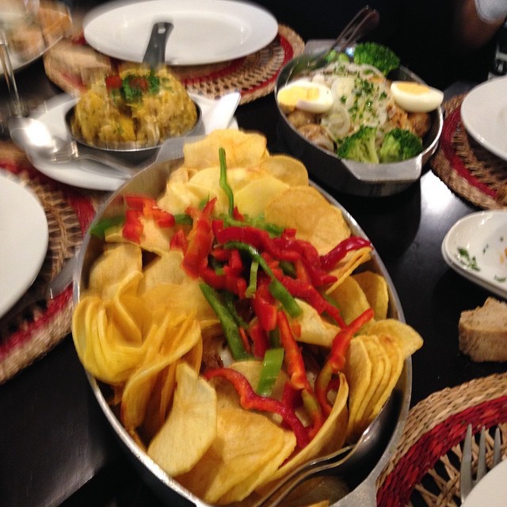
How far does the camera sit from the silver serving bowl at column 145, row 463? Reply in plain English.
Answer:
I'd estimate 19.6 inches.
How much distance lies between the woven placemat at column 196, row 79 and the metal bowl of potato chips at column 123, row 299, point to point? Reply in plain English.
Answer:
Best guess: 19.9 inches.
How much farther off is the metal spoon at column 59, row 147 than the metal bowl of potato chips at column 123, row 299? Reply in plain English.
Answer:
Something like 7.5 inches.
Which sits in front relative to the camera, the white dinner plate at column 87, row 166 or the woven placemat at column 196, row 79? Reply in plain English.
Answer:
The nearer one is the white dinner plate.
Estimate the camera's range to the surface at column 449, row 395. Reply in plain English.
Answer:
The surface at column 449, row 395 sits about 25.3 inches away.
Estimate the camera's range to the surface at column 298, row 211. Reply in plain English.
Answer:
About 25.2 inches from the camera.
